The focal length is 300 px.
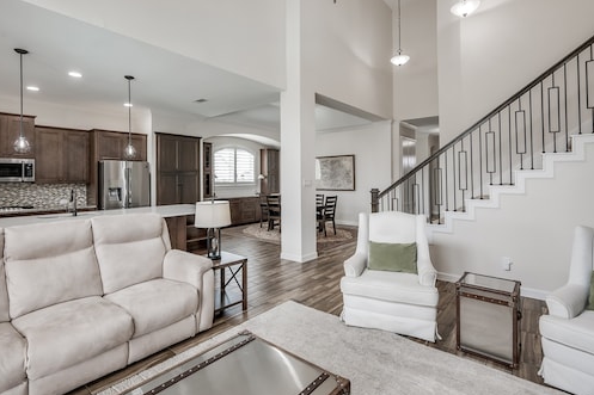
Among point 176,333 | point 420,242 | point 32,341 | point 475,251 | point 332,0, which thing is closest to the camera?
point 32,341

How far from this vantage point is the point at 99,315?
2043 mm

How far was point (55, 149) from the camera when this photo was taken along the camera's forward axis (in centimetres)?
542

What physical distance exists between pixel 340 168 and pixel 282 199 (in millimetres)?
4216

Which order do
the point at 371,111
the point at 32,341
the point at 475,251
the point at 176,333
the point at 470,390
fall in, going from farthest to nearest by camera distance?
the point at 371,111
the point at 475,251
the point at 176,333
the point at 470,390
the point at 32,341

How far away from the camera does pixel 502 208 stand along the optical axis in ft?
12.2

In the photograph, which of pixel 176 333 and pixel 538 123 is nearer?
pixel 176 333

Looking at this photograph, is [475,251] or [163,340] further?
[475,251]

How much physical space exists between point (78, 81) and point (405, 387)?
5.57 m

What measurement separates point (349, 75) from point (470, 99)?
231 centimetres

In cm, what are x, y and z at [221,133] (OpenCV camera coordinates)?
(-214, -183, 810)

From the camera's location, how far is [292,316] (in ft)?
10.1

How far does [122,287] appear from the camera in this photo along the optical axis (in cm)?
259

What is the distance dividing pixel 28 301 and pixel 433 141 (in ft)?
36.4

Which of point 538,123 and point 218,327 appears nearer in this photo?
point 218,327

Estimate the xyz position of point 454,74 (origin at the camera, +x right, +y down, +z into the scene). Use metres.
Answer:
(2.54, -2.03, 4.93)

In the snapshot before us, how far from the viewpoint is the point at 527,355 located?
8.37 ft

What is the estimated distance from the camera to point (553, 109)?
4390 mm

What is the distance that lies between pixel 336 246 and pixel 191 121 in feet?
15.3

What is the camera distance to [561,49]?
4.32 meters

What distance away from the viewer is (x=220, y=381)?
1578 mm

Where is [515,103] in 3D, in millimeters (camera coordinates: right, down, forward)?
(3239, -1433, 4619)

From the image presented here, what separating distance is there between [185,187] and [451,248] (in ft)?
19.0
